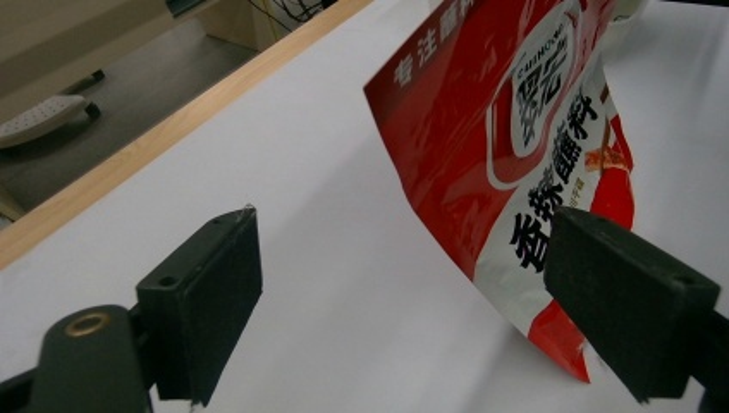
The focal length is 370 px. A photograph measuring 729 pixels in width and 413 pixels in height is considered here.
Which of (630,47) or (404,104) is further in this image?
(630,47)

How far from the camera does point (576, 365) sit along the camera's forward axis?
207 millimetres

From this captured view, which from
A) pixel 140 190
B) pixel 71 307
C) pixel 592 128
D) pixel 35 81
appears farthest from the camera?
pixel 35 81

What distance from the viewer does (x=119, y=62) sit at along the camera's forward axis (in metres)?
1.850

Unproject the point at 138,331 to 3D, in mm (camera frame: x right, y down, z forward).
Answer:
(-40, 22, 65)

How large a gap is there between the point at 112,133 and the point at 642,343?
71.40 inches

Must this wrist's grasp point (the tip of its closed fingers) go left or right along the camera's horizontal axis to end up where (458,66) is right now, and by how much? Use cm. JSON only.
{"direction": "right", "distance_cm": 2.0}

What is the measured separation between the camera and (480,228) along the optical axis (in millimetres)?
149

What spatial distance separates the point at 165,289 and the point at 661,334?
8.6 cm

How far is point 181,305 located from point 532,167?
15.5cm

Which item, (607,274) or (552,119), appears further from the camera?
(552,119)

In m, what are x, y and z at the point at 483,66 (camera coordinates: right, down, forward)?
(0.040, -0.047, 0.126)

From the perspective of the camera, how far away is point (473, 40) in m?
0.119

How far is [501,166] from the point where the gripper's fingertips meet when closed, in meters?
0.063

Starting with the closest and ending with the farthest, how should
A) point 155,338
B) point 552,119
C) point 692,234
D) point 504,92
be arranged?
point 155,338
point 504,92
point 552,119
point 692,234

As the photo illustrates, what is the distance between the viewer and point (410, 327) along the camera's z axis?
243 mm

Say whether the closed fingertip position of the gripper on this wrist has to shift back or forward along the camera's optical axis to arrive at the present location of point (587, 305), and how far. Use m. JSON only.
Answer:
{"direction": "back", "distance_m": 0.030}

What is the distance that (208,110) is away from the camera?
0.464 metres

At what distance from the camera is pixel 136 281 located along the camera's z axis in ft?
0.967

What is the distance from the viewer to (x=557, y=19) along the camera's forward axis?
150mm

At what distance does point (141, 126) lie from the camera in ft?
4.906

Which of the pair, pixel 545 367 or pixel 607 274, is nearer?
pixel 607 274

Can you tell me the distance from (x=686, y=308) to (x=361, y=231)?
0.241 meters

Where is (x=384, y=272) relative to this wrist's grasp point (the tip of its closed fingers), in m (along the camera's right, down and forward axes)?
(0.004, 0.040, 0.157)

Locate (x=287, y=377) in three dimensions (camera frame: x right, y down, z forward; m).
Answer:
(-0.049, 0.108, 0.235)

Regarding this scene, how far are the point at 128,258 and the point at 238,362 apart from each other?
0.146 m

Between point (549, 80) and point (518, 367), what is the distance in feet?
0.528
